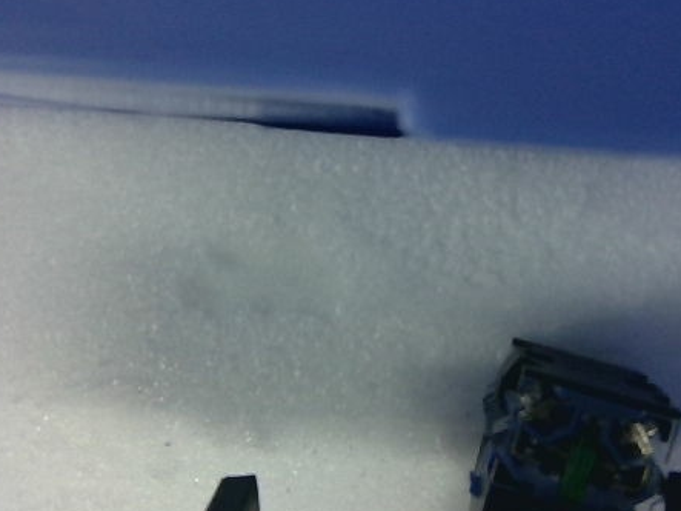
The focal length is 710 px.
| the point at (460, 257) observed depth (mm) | 168 |
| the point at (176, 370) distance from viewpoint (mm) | 188 |
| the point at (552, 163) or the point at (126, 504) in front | point at (552, 163) |
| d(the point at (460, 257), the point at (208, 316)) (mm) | 65 |
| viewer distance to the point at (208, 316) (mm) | 184 |
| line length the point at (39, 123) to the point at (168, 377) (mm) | 72 |
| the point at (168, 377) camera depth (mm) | 188 |
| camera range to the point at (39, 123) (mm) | 185 |
